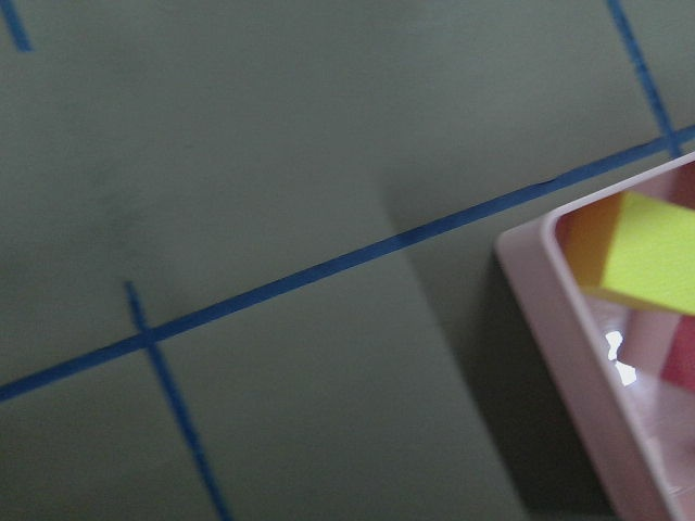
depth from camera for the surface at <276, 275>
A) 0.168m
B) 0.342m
B
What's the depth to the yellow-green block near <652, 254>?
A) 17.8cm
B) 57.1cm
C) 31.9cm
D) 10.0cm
C
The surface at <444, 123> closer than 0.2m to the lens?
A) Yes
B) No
B
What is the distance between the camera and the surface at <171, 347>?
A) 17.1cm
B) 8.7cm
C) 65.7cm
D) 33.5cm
D
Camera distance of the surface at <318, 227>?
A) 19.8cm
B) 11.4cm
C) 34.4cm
C
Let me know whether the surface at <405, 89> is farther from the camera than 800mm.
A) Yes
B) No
B
